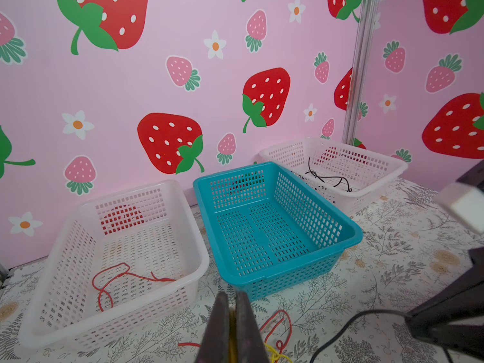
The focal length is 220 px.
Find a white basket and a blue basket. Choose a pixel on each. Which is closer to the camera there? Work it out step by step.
White basket: at (136, 228), depth ≈ 59.9 cm
Blue basket: at (279, 234), depth ≈ 53.8 cm
Compare the depths: 53.8 < 59.9
Answer: blue basket
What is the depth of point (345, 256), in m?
0.469
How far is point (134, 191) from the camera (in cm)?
58.3
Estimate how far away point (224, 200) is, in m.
0.636
